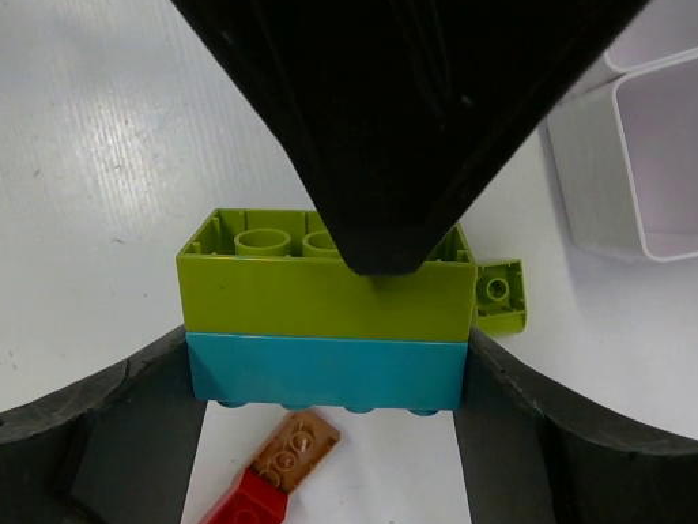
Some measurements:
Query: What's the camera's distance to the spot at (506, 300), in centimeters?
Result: Estimated at 32.1 centimeters.
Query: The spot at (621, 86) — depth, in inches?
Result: Approximately 10.4 inches.
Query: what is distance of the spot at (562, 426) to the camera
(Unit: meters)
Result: 0.076 meters.
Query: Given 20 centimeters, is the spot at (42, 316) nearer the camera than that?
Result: Nope.
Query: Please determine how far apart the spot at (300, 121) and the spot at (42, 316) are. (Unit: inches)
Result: Close to 11.4 inches.
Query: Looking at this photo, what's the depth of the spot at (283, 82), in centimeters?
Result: The depth is 6.8 centimeters.
